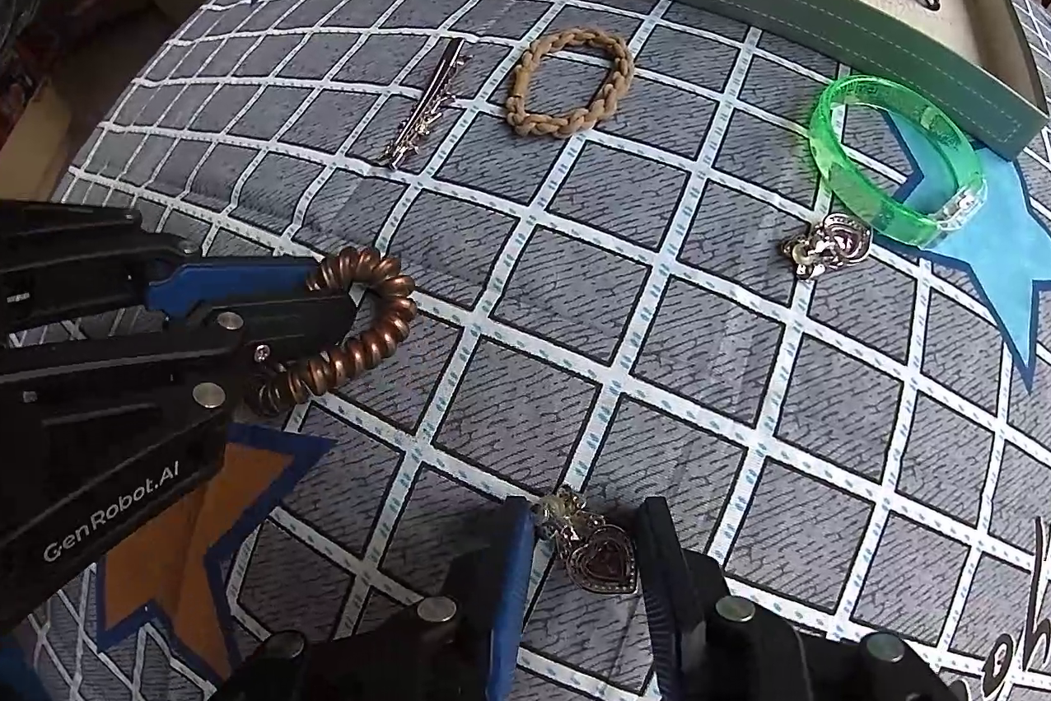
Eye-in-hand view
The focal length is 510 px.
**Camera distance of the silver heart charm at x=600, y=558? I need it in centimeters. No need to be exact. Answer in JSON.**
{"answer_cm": 12}

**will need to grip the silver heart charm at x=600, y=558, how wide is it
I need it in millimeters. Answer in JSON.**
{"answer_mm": 17}

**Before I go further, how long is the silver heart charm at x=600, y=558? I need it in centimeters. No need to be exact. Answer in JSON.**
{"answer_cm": 3}

